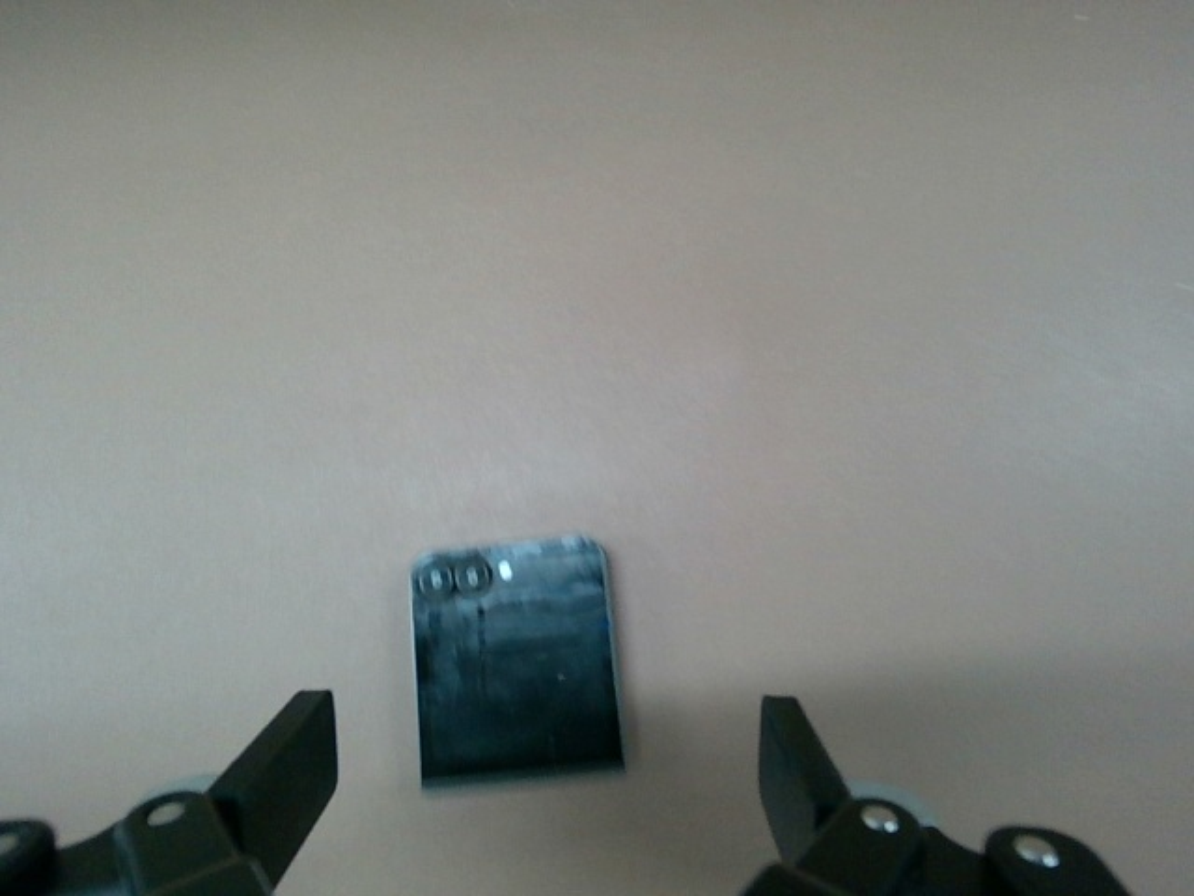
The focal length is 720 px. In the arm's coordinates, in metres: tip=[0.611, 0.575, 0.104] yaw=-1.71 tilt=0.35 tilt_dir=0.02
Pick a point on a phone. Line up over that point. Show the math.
Phone: pixel (515, 667)
Spot straight below the gripper: (587, 679)
Error right in the image: about -0.026 m
Error up in the image: about 0.004 m
Image right, in the arm's axes = (cos(yaw), sin(yaw)) = (cos(-1.71), sin(-1.71)) = (-0.139, -0.990)
Image up, in the arm's axes = (-sin(yaw), cos(yaw)) = (0.990, -0.139)
Move = error right * image right + error up * image up = -0.026 * (-0.139, -0.990) + 0.004 * (0.990, -0.139) = (0.008, 0.025) m
New position = tip + move = (0.611, 0.575) + (0.008, 0.025) = (0.619, 0.600) m
Distance to move = sqrt(0.008^2 + 0.025^2) = 0.026 m
Lined up before the move (within 0.02 m)? 0.026 >= 0.02, so no
